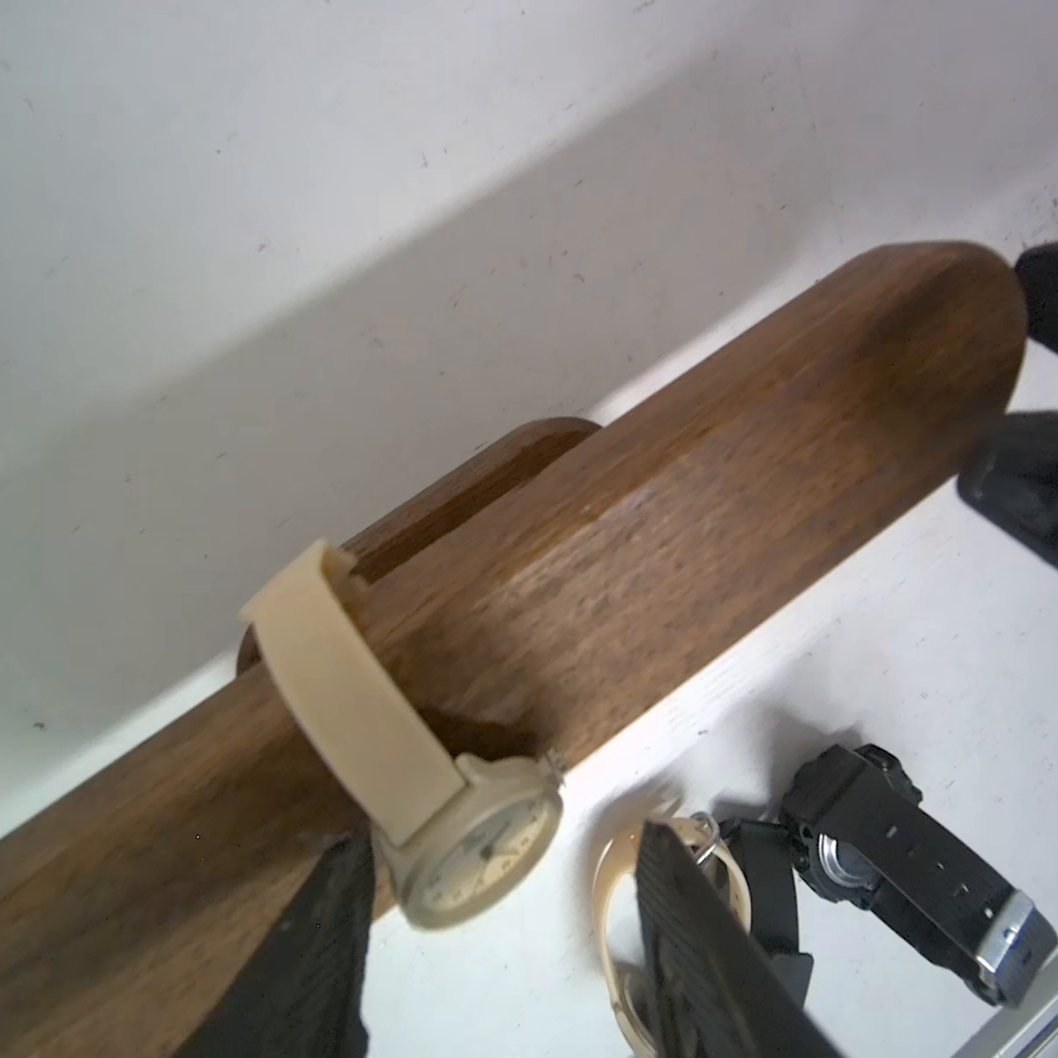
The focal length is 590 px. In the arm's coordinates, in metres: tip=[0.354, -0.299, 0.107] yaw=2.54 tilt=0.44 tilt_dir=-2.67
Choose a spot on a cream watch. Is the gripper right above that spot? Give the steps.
Cream watch: pixel (464, 817)
Going straight down, the gripper lands at: (509, 854)
Offset right in the image ≈ -0.009 m
Offset up in the image ≈ 0.010 m
Image right, in the arm's axes = (cos(yaw), sin(yaw)) = (cos(2.54), sin(2.54)) = (-0.824, 0.566)
Image up, in the arm's axes = (-sin(yaw), cos(yaw)) = (-0.566, -0.824)
Move = offset right · image right + offset up · image up = -0.009 · (-0.824, 0.566) + 0.010 · (-0.566, -0.824) = (0.002, -0.013) m
New position = tip + move = (0.354, -0.299) + (0.002, -0.013) = (0.356, -0.312) m
Length of the move = √(0.002² + (-0.013)²) = 0.013 m
Lined up (within 0.02 m)? 0.013 < 0.02, so yes
